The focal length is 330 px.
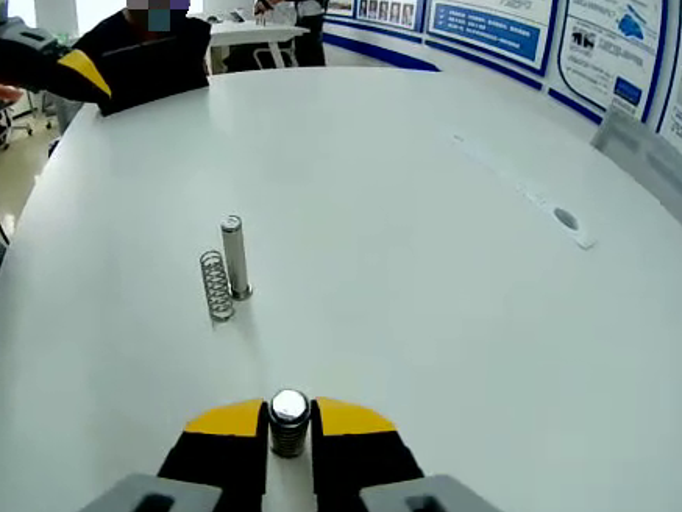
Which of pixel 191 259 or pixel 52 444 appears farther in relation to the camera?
pixel 191 259

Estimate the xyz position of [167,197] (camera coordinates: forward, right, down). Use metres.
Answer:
(0.275, -0.161, -0.055)

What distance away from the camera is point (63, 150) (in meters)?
0.34

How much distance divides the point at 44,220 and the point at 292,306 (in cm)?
27.1

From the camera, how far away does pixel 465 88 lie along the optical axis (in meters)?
0.81

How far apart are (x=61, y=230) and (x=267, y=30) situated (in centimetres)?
205.9

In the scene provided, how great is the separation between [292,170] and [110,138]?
0.974 feet

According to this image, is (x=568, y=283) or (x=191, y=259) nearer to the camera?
(x=191, y=259)

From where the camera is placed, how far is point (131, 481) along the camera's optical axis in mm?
46

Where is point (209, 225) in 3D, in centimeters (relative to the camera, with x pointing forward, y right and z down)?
(25.2, -10.6, -2.5)

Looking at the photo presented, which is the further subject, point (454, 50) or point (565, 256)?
point (454, 50)

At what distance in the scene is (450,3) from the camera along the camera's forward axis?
6.365ft

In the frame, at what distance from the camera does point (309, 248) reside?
0.25 meters

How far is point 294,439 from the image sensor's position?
116mm

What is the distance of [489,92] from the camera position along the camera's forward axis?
0.84 metres

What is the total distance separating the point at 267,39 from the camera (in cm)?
175.0

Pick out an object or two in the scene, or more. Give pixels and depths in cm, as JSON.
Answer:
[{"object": "held pin", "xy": [291, 409], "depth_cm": 10.6}, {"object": "person", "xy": [153, 44], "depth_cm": 41.7}]

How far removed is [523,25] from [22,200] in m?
3.57
